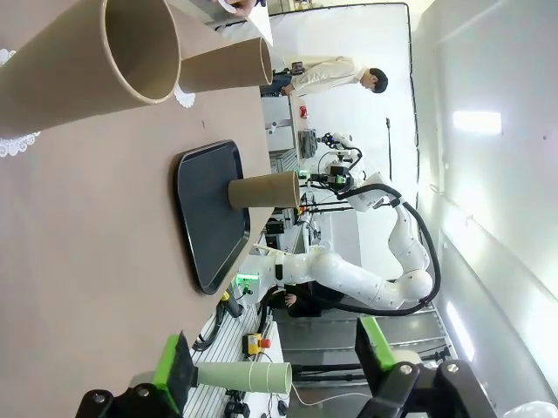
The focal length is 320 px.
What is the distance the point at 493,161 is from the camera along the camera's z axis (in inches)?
94.39

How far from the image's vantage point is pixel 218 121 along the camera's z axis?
26.05 inches

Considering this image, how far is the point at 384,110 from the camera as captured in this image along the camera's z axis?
11.316ft

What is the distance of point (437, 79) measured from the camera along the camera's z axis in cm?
342.4

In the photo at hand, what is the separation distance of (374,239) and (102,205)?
348.0cm

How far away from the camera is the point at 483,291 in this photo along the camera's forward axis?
8.556ft

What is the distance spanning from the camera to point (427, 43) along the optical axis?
10.927ft

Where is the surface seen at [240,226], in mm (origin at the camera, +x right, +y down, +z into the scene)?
(-92, 35, 780)

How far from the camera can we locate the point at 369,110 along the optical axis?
3444mm

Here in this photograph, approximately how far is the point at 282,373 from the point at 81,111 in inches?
28.91

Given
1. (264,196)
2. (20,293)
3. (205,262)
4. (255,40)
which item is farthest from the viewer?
(264,196)

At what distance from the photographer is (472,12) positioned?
7.071ft

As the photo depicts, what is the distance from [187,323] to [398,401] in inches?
18.78

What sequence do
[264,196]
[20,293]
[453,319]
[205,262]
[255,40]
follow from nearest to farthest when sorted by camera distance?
[20,293] < [255,40] < [205,262] < [264,196] < [453,319]

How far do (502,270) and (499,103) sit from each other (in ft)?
4.843

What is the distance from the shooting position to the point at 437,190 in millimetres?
3845

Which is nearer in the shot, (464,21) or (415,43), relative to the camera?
(464,21)

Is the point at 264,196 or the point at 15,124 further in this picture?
the point at 264,196

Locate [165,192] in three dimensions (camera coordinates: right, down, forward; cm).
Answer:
(-16.8, -3.1, 45.3)

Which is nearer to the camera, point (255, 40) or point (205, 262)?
point (255, 40)

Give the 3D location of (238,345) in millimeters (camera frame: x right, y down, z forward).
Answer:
(-149, 508, 1130)

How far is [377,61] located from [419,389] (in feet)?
12.145

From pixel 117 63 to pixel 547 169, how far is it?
97.03 inches
